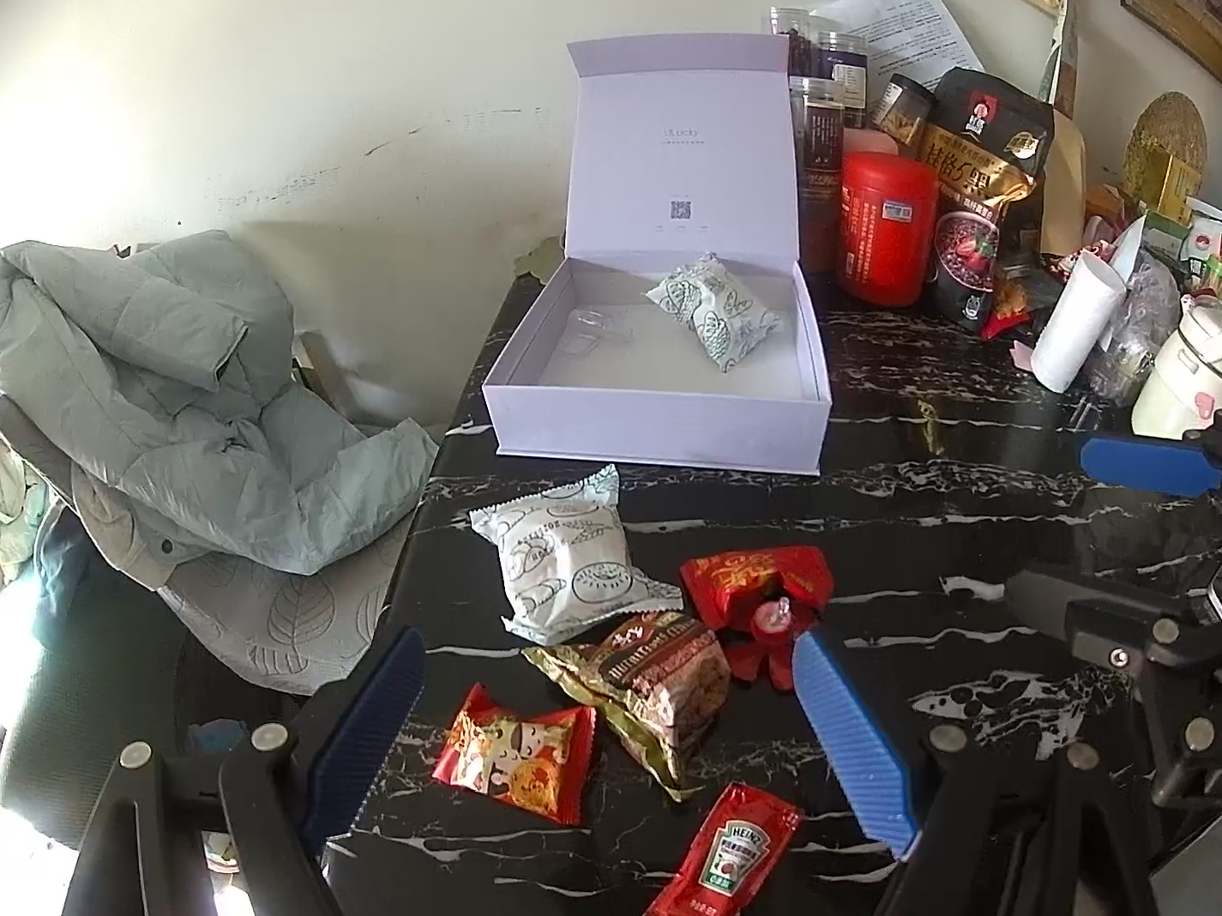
<question>Would an on-camera flash light the red canister less strongly than the small red packet at (744,837)?</question>
<answer>Yes</answer>
<question>Would the red canister sit on the right once the photo is rotated through 180 degrees?</question>
<answer>No</answer>
<question>Moving the red canister away from the photo's centre by pushing: which side is the pusher on, right or left?</question>
<answer>Left</answer>
<question>If a printer prints this photo starting from its bottom edge, which of the red canister or the small red packet at (744,837) gets printed first?</question>
<answer>The small red packet</answer>
